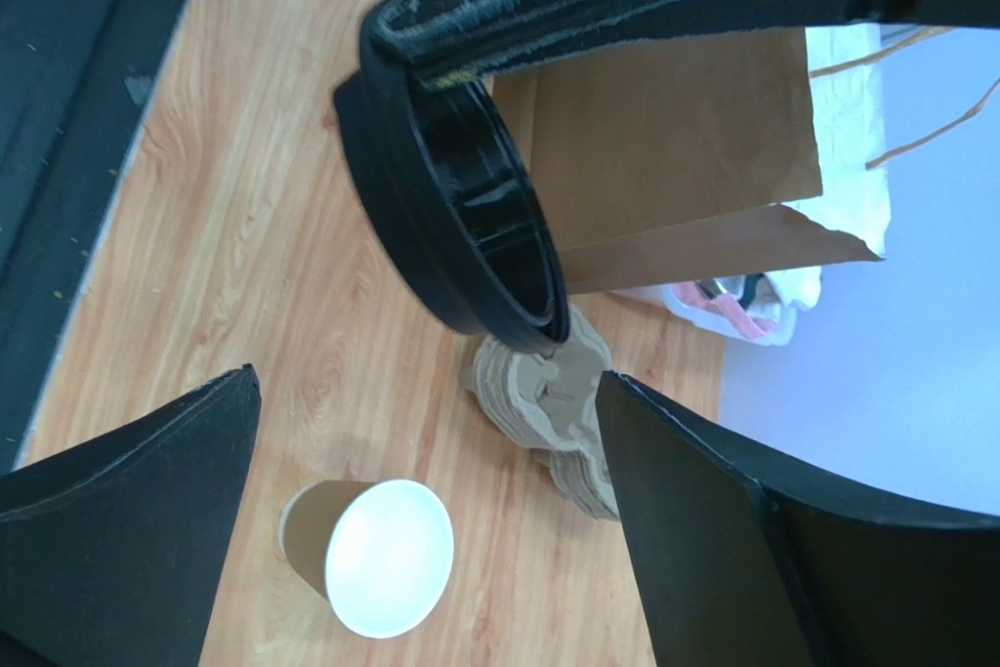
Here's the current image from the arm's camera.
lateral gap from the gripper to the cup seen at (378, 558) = left: 2.9cm
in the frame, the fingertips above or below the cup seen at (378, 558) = above
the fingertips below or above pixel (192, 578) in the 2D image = above
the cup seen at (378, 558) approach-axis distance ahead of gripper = 3.9cm
